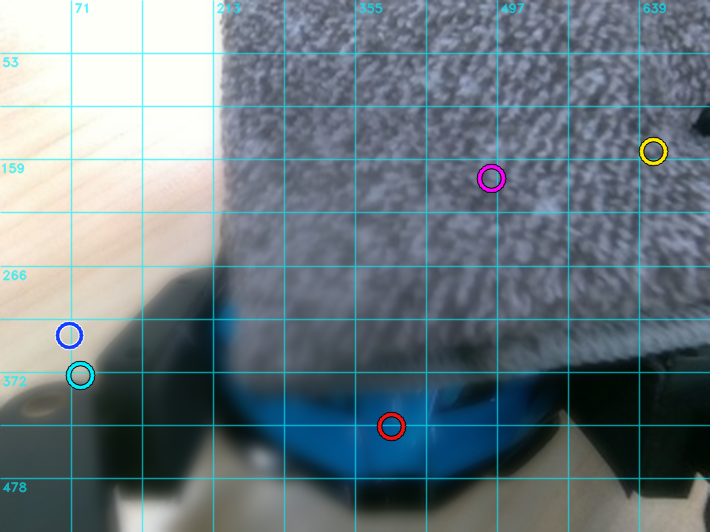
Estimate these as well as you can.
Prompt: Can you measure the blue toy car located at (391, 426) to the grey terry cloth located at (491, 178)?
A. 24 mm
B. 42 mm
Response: B

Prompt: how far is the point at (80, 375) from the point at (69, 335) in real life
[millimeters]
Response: 11 mm.

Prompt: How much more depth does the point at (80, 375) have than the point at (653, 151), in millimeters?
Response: 22 mm.

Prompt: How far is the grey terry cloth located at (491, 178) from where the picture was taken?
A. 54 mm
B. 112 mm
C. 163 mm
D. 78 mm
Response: D

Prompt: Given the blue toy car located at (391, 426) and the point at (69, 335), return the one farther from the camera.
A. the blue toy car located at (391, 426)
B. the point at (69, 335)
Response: B

